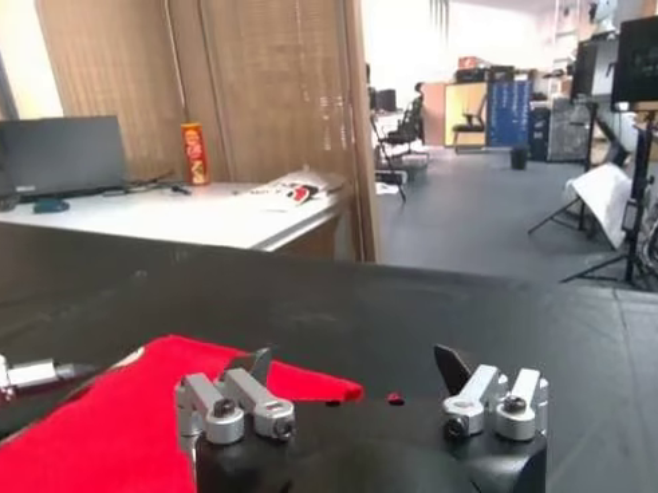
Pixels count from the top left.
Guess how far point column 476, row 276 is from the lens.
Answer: 59.7 cm
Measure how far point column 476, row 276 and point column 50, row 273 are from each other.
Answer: 70.0 cm
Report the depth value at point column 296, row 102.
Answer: 151.5 cm
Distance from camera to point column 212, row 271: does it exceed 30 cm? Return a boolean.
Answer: True
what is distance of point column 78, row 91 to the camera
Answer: 180.4 cm
